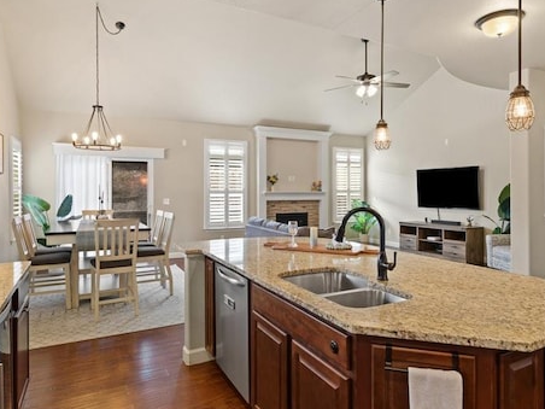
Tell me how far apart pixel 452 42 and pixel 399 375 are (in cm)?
330

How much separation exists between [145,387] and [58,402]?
1.73ft

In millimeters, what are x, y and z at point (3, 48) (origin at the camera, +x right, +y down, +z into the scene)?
(-3591, -2077, 4823)

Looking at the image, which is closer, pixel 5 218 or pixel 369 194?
pixel 5 218

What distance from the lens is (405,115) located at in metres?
7.88

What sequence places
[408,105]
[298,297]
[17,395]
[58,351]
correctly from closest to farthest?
[298,297] < [17,395] < [58,351] < [408,105]

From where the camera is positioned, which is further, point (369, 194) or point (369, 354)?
point (369, 194)

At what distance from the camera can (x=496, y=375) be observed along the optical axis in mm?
1189

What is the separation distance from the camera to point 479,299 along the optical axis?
1.53 meters

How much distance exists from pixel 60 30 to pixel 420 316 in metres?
5.57

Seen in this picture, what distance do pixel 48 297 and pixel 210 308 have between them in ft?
9.99

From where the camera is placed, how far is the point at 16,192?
5373 mm

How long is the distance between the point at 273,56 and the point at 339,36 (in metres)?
1.09

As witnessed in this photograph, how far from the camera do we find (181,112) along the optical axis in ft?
22.7

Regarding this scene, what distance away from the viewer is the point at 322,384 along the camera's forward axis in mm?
1486

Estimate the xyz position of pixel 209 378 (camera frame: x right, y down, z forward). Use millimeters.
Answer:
(-459, 1258, 2700)

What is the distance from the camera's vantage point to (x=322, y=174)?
27.9 feet

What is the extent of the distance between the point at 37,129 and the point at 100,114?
3.37 feet

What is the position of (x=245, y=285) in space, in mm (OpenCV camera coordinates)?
(-158, 471, 2158)

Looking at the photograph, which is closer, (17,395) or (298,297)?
(298,297)

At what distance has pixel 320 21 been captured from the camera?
3028 millimetres

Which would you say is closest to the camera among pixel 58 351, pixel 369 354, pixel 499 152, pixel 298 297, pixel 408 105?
pixel 369 354

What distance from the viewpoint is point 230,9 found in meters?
4.81
